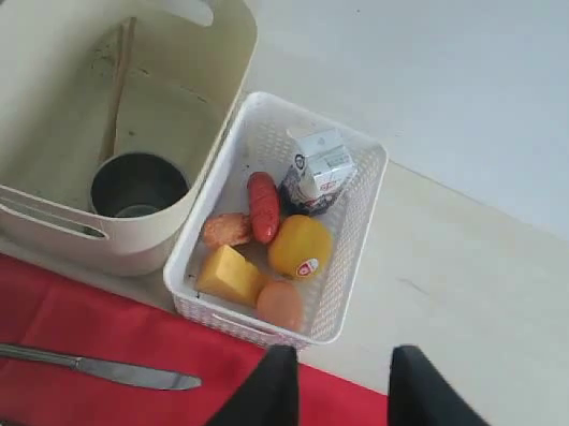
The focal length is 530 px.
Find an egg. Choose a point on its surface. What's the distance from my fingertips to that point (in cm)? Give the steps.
Where the fingertips would meet: pixel (338, 376), depth ≈ 12.0 cm
Egg: pixel (280, 305), depth ≈ 47.4 cm
Forward = object depth - fingertip depth = 47.4 - 12.0 = 35.4 cm
Right of the fingertips ≈ -5.4 cm
Down from the fingertips ≈ 3.0 cm
Distance = √(forward² + right² + down²) = √(35.4² + (-5.4)² + 3.0²) = 35.9 cm
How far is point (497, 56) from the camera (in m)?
0.455
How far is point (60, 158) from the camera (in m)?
0.506
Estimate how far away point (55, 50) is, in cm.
47.8
